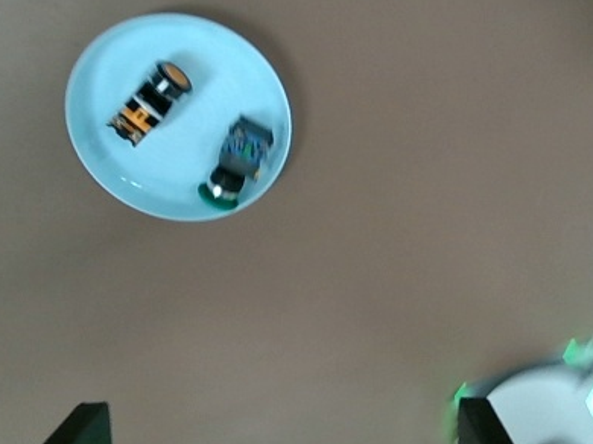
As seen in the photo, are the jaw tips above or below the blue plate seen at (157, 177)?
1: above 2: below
2
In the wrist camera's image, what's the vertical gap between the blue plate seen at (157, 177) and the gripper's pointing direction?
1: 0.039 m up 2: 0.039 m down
1
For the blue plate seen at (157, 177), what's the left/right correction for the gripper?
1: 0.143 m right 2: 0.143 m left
2
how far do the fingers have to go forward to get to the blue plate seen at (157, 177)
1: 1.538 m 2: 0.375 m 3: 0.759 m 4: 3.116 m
2
